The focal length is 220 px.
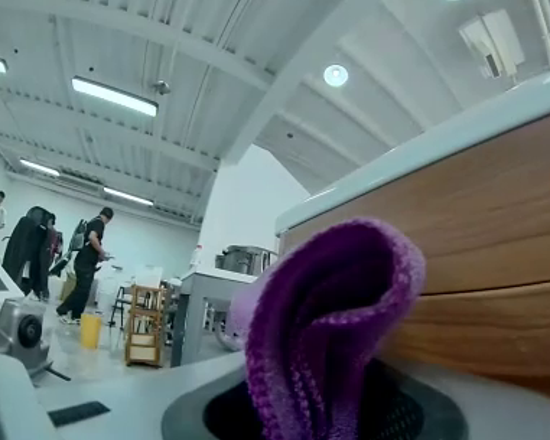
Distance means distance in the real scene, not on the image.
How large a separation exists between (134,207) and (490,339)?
5.627m

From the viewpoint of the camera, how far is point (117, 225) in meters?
4.344

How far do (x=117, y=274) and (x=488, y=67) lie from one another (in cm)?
865.9

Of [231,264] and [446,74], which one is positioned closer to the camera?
[231,264]

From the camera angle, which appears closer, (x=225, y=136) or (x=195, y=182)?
(x=225, y=136)

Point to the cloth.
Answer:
(319, 358)

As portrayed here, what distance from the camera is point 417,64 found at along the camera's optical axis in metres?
3.221

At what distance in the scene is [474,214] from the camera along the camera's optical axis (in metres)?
0.074

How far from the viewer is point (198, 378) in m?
0.064

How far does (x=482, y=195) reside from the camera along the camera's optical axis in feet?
0.237

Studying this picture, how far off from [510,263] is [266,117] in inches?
107.95

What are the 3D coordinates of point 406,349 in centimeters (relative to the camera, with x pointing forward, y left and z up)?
(8.4, -6.3, -6.4)

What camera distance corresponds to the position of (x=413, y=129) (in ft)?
15.669

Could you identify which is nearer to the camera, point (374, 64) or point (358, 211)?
point (358, 211)

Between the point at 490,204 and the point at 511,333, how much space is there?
0.185 ft

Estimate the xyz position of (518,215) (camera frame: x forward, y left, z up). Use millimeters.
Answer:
(56, -97, 5)

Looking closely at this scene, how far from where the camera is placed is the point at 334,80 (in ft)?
12.691

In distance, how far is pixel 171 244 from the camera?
4.906m
